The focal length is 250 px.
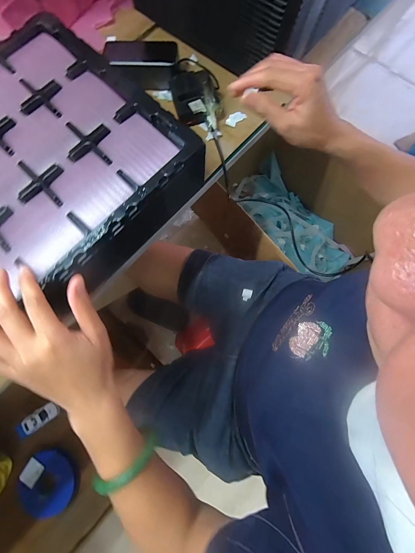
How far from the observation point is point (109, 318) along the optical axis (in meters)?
1.021

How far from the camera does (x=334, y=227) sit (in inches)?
40.06

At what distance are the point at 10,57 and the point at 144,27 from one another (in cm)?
26.7

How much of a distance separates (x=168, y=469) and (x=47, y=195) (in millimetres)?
382

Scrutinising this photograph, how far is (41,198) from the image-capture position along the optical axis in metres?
0.295

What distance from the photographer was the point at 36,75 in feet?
1.062

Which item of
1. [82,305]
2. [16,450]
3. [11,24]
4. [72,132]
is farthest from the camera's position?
[16,450]

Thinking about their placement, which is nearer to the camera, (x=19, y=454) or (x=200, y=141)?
(x=200, y=141)

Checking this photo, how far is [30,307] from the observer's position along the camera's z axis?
0.773ft

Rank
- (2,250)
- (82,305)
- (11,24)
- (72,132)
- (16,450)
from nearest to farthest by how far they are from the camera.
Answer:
(82,305) < (2,250) < (72,132) < (11,24) < (16,450)

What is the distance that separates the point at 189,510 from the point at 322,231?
0.974 meters

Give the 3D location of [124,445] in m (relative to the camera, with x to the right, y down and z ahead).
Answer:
(-0.090, 0.178, 0.272)

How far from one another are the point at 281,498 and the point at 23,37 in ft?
2.166

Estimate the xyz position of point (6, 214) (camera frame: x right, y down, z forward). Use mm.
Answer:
(-247, -76, 287)

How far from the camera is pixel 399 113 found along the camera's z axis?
4.053 feet

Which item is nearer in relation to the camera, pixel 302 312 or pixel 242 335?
pixel 302 312

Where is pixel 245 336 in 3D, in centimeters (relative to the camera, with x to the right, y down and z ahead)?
(6.8, 10.8, 47.1)

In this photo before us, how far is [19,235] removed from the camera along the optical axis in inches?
11.36

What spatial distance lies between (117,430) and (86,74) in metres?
0.460

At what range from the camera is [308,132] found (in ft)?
0.988

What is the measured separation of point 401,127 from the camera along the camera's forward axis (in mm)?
1270

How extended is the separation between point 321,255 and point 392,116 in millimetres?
881

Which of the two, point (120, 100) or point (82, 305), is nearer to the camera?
point (82, 305)
